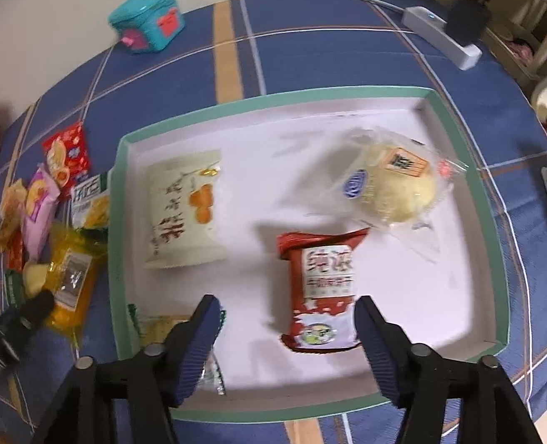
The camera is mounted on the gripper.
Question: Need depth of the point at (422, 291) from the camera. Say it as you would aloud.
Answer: One hundred sixty-two millimetres.

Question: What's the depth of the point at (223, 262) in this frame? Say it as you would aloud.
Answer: One hundred eighty-three millimetres.

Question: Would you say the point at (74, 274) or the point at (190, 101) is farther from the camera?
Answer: The point at (190, 101).

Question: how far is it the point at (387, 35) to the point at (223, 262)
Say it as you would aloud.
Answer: Three hundred twenty-nine millimetres.

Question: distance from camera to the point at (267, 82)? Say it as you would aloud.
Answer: Two hundred twenty-seven millimetres.

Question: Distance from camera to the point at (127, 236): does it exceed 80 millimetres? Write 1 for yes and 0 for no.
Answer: 1

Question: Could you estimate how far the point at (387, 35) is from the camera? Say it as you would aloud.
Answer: Two hundred forty millimetres.

